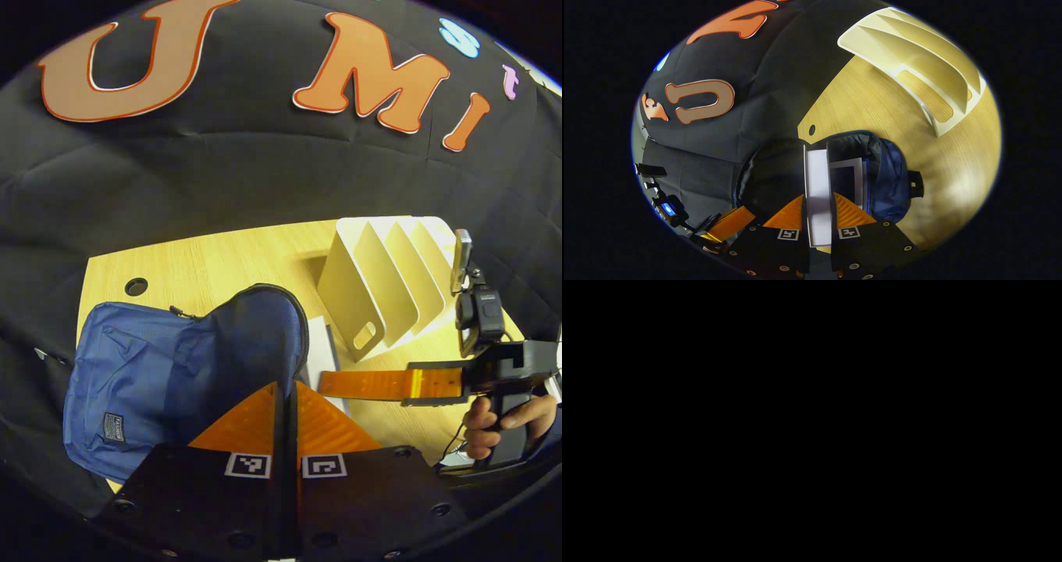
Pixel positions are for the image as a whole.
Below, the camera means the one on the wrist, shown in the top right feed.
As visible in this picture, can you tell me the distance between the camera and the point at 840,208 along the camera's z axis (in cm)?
10.4

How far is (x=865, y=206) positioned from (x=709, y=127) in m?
0.725

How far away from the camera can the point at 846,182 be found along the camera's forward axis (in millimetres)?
271

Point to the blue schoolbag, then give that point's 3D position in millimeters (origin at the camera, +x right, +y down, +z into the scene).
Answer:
(887, 175), at (142, 70, 204)

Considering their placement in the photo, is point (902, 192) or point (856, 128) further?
point (856, 128)

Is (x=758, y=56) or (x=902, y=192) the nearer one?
(x=902, y=192)

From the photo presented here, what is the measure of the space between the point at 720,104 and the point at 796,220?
55.5 cm

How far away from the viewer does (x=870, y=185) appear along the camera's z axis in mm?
227

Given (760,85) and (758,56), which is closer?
(758,56)

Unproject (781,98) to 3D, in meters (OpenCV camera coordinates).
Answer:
(-0.139, -0.217, 0.496)

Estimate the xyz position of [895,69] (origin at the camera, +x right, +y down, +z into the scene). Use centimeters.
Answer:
(20.6, -21.0, 20.9)

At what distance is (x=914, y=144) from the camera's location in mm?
190

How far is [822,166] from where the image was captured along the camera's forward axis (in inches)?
6.15

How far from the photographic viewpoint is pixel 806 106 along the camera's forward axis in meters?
0.593

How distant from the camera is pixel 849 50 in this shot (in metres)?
0.157

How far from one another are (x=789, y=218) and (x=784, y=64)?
469mm

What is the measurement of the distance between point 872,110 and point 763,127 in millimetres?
524

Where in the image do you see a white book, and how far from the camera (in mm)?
(817, 182), 147 mm

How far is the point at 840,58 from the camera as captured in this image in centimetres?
37.6
